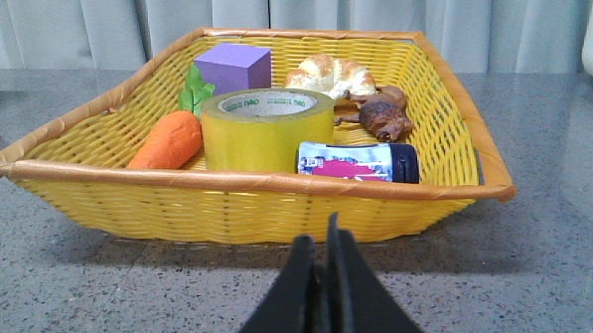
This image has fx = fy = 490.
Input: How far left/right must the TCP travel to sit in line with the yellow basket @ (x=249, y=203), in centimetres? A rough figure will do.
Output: The side-to-side move that centers the gripper on the yellow basket @ (x=249, y=203) is 4 centimetres left.
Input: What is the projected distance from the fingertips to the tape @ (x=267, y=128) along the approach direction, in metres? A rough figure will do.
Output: Only counting the approach direction, the tape @ (x=267, y=128) is forward of the fingertip plane by 0.24 metres.
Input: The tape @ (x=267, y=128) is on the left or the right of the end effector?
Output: Aligning the TCP with the tape @ (x=267, y=128) requires a shift to the left.
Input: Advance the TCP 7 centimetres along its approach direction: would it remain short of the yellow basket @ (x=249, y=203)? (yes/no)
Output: Yes
